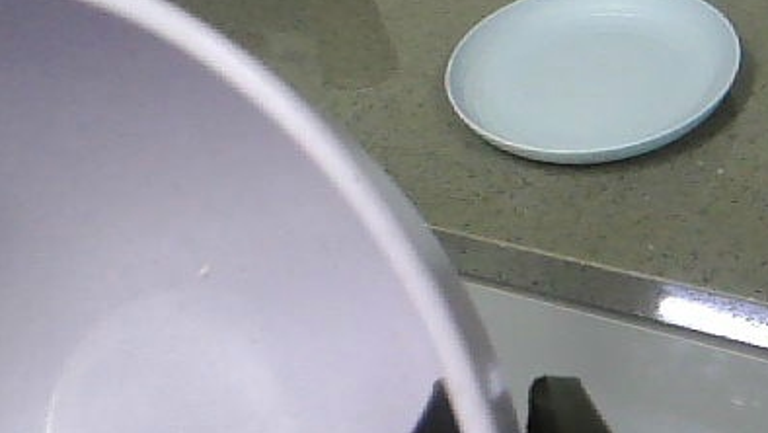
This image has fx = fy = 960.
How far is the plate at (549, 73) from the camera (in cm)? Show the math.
Physical size ≈ 22.2 cm
Edge pixels: (445, 73), (737, 73)
Size in pixels = 737 − 445 = 292 px
Depth = focal length × physical size / size in pixels = 960 × 22.2 / 292 = 73.0 cm
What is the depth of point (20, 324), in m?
0.159
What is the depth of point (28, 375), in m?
0.161
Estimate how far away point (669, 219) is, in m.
0.639
